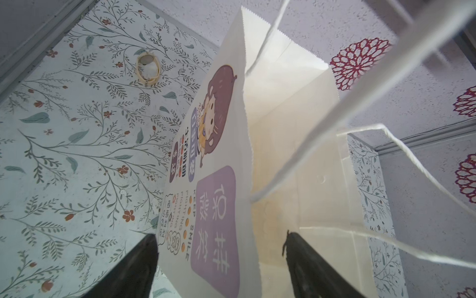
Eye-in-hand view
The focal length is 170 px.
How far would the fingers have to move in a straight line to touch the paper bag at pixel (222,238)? 0.007 m.
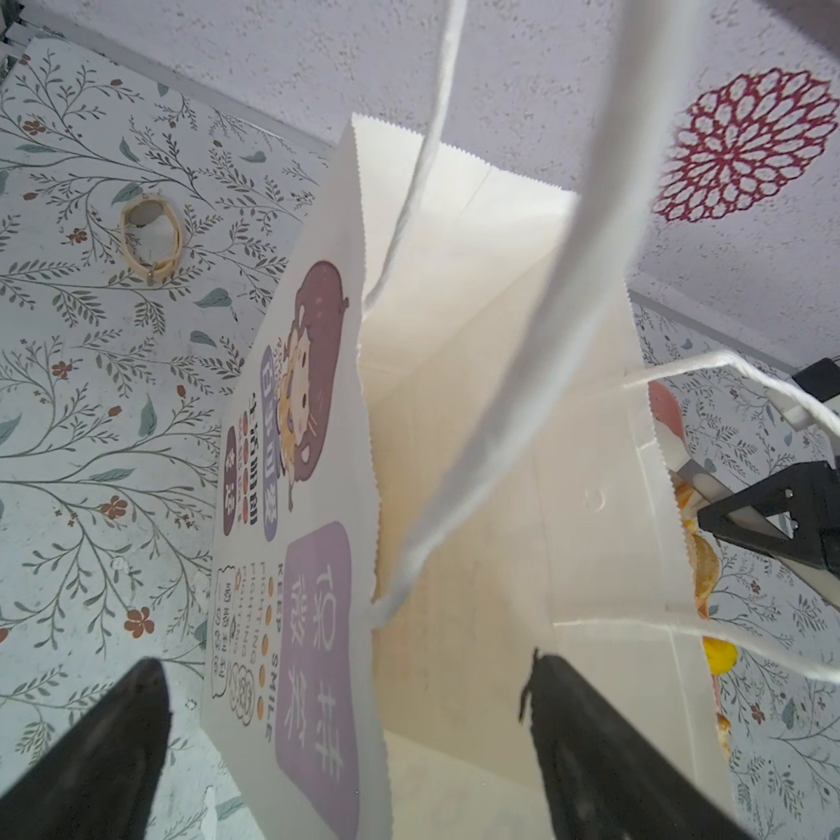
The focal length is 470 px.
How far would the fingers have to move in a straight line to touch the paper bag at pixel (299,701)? 0.057 m.
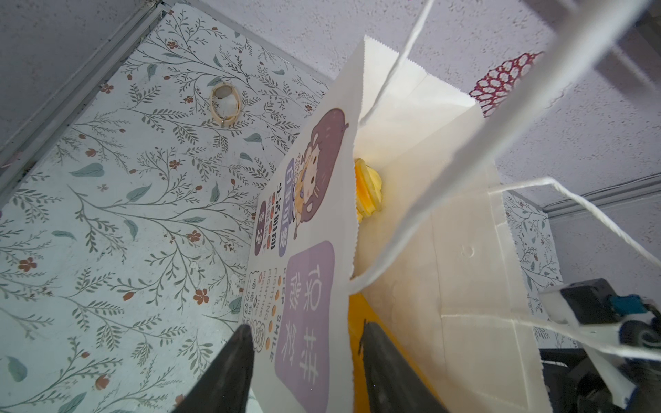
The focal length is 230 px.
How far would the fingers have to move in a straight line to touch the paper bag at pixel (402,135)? 0.186 m.
